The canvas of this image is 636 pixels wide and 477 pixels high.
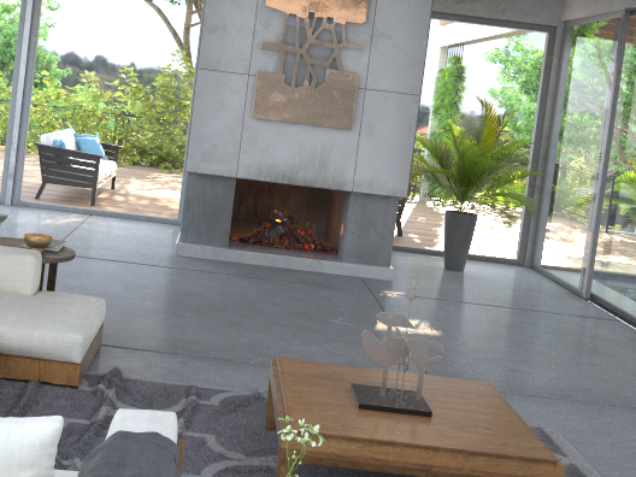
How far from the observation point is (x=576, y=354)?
25.5ft

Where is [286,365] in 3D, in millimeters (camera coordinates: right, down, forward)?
(-147, 571, 4891)

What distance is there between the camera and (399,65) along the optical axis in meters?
9.65

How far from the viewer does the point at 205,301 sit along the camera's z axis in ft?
25.7

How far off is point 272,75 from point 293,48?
301 millimetres

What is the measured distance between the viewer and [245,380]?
19.3ft

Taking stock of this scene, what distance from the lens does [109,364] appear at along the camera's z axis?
580cm

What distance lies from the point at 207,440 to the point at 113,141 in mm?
7365

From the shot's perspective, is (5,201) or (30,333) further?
(5,201)

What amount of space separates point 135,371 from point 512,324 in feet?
12.4

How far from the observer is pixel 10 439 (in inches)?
105

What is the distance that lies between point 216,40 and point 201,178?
1280 millimetres

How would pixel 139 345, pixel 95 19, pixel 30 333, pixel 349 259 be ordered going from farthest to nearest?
pixel 95 19 > pixel 349 259 > pixel 139 345 > pixel 30 333

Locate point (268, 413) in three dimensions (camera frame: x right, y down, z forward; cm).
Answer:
(-24, 81, 503)

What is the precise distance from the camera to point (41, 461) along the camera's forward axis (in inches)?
106

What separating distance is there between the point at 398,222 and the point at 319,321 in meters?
4.49

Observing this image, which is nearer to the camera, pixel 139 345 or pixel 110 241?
pixel 139 345

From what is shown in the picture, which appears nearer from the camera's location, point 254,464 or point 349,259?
point 254,464

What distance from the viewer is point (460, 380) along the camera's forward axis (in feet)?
16.7

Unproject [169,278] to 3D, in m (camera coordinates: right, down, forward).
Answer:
(-1.19, 0.32, 8.53)

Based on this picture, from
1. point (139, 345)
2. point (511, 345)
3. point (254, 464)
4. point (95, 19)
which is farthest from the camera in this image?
point (95, 19)

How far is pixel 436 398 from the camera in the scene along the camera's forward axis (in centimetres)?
470

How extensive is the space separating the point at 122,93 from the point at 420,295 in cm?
432
